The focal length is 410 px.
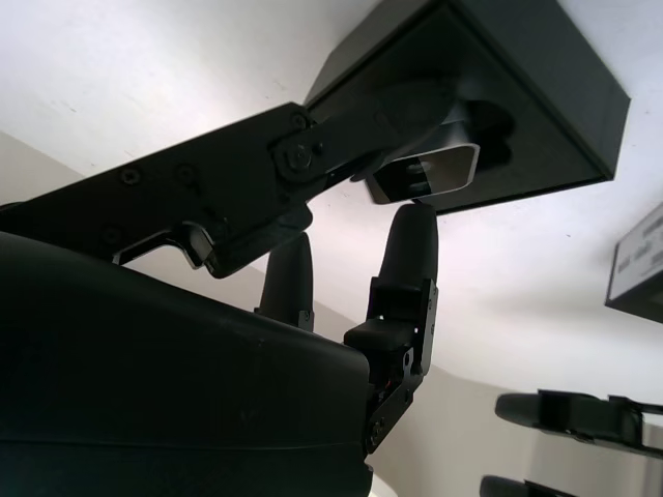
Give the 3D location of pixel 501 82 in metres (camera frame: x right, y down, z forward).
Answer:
(0.045, -0.047, 0.113)

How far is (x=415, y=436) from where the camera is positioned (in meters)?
1.061

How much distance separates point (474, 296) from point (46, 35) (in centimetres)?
39.8

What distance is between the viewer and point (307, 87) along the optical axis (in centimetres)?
21.2

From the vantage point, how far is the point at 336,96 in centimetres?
14.6

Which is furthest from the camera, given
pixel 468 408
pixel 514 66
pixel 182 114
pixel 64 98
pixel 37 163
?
pixel 468 408

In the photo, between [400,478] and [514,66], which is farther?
[400,478]

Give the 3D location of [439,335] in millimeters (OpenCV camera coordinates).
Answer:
(148, 129, 607)

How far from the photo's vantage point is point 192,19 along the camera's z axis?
0.198 meters

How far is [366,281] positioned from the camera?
1.618 ft

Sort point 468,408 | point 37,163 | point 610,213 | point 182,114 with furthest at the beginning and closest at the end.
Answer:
1. point 468,408
2. point 37,163
3. point 182,114
4. point 610,213

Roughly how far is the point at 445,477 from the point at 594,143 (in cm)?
106.5

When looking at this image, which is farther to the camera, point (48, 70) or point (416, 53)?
point (48, 70)

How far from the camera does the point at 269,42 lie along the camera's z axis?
0.632ft

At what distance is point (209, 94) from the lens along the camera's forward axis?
0.832ft

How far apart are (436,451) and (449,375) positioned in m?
0.228

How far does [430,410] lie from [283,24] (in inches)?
40.85

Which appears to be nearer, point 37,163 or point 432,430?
point 37,163

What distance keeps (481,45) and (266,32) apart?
0.387 feet

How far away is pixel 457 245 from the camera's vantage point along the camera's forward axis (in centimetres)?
31.5

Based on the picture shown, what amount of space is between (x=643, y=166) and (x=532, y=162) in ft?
0.244

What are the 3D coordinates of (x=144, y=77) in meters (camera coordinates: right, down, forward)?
(-0.128, -0.112, 0.264)

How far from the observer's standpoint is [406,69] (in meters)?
0.122
